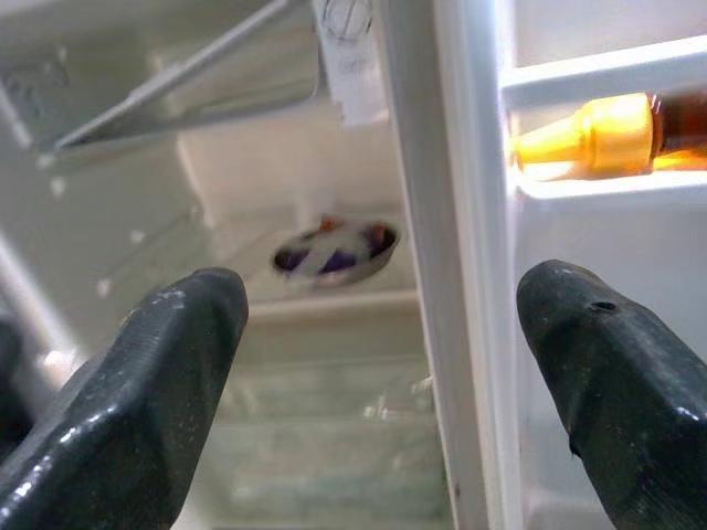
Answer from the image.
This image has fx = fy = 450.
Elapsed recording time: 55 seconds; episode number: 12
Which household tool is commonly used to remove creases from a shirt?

A clothes iron.

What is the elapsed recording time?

The elapsed recording time is 55 seconds.

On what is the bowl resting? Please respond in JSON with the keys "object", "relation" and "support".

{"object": "bowl", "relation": "on", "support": "refrigerator shelf"}

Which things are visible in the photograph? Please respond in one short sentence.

The photograph shows an open refrigerator, a bowl with dark and pale contents, a bottle with a yellow cap, and two black gripper fingers.

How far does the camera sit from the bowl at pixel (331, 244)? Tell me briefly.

That's 530 millimetres.

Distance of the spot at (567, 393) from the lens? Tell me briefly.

Somewhere near 80 millimetres.

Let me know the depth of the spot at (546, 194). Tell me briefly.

Looks like 195 millimetres.

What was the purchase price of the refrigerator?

The photo cannot show that.

